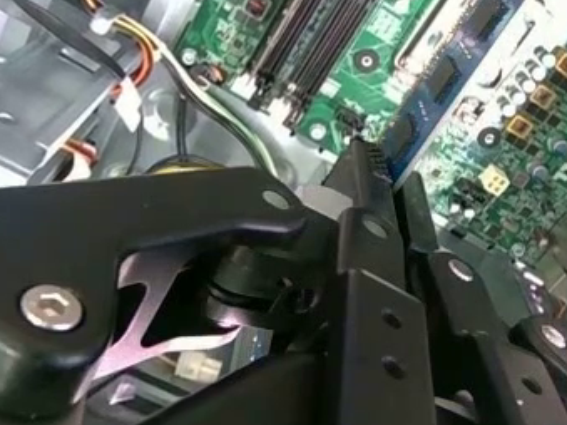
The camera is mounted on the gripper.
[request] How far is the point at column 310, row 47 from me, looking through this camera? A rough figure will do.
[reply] ~31 centimetres
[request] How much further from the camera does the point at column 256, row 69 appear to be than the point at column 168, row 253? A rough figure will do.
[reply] ~21 centimetres
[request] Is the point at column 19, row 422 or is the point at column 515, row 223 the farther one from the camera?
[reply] the point at column 515, row 223
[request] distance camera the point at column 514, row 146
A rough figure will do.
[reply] ~33 centimetres
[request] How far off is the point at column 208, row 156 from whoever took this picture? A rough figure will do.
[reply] ~36 centimetres
